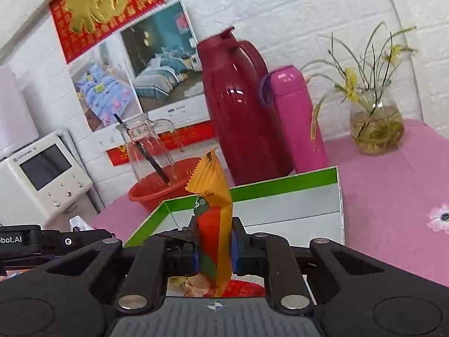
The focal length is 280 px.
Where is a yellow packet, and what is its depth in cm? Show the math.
Location: (217, 196)
Endpoints: (198, 226), (231, 220)
Apparent span = sqrt((231 - 198)^2 + (226 - 220)^2) = 34 px
Actual span ≈ 1.6 cm
Distance from the camera = focal length * actual span / apparent span = 280 * 1.6 / 34 = 13.2 cm
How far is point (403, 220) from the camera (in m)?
0.270
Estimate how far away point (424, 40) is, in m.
0.429
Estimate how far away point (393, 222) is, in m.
0.276
